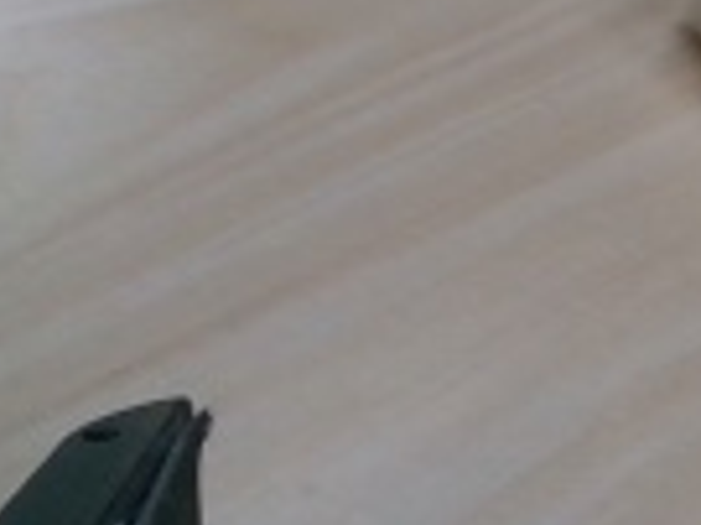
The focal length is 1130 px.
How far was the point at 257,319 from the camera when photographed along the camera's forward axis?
0.179 metres

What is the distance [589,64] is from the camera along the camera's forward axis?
23.5cm

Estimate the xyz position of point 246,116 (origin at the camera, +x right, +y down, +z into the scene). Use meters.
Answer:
(-0.018, -0.025, 0.208)

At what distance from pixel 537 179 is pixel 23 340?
0.317ft

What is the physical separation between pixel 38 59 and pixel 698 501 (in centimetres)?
13.6

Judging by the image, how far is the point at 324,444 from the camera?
0.545 ft

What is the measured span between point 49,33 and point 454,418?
0.103 m

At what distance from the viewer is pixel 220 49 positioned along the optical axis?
0.218m

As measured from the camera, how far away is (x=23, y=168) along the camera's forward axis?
0.628ft

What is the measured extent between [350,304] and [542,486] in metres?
0.043

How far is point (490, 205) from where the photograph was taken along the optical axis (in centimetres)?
20.4

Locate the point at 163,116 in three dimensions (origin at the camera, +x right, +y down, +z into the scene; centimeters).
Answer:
(-3.2, -2.5, 20.4)

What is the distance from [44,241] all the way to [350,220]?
5.0 cm

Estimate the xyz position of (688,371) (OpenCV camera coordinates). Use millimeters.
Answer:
(57, 19, 187)

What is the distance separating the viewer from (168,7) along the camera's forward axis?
224 mm

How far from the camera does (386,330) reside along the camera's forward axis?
182 mm

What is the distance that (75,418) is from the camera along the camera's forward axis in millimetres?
162
